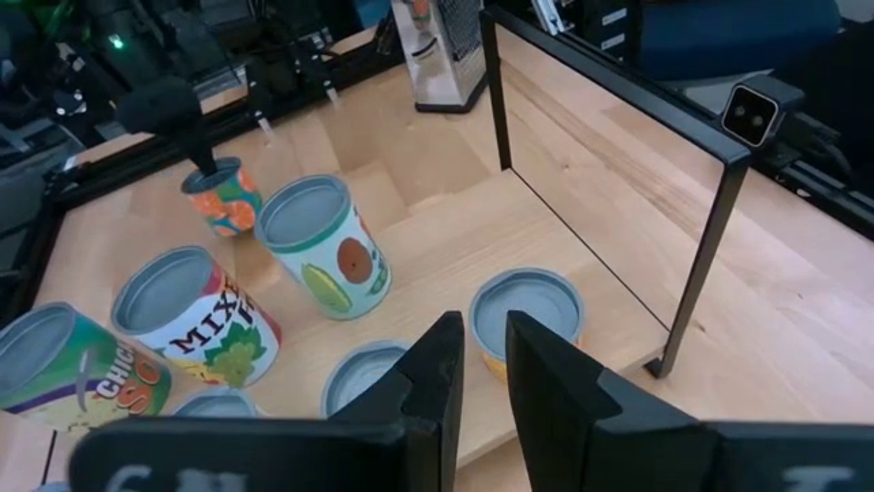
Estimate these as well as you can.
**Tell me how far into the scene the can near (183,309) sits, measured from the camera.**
About 25.1 centimetres.

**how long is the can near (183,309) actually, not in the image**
Roughly 10.2 centimetres.

